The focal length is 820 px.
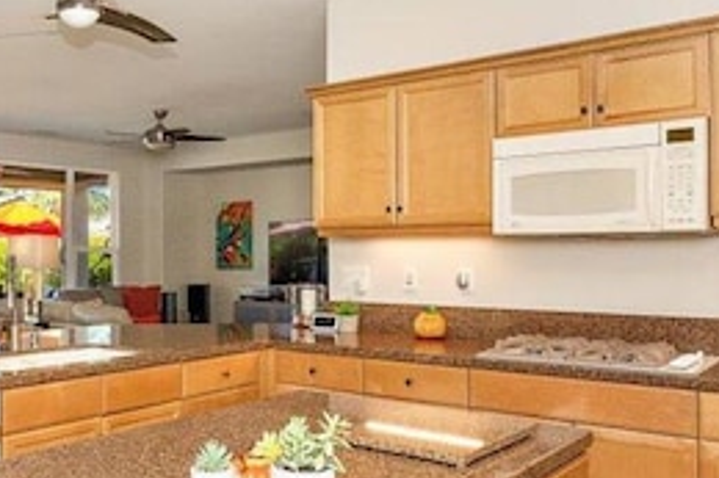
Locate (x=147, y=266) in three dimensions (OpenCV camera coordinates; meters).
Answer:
(-2.64, 0.34, 9.84)

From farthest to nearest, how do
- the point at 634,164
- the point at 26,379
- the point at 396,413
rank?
1. the point at 634,164
2. the point at 26,379
3. the point at 396,413

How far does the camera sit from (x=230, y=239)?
9828 millimetres

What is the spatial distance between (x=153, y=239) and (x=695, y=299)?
293 inches

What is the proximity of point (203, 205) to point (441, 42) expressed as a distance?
648cm

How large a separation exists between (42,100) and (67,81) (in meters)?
0.84

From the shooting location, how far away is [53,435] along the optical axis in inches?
106

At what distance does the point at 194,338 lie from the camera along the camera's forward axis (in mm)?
3737

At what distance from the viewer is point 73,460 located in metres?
1.56

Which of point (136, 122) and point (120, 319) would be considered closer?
point (120, 319)

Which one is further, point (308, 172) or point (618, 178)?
point (308, 172)

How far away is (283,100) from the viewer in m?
7.14

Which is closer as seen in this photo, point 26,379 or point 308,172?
point 26,379

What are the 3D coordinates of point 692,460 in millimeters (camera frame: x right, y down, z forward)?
(1025, 711, 2895)

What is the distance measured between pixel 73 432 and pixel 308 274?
6557 millimetres

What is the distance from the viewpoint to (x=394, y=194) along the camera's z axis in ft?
13.0

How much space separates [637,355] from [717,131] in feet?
2.79

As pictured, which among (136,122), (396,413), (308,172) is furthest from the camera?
(308,172)

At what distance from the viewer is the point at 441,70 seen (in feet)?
12.6

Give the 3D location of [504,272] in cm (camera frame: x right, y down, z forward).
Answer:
(63, 16, 399)

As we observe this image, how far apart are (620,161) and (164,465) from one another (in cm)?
240

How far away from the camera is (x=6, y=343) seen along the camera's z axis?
3188 millimetres

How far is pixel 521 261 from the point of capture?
395 cm
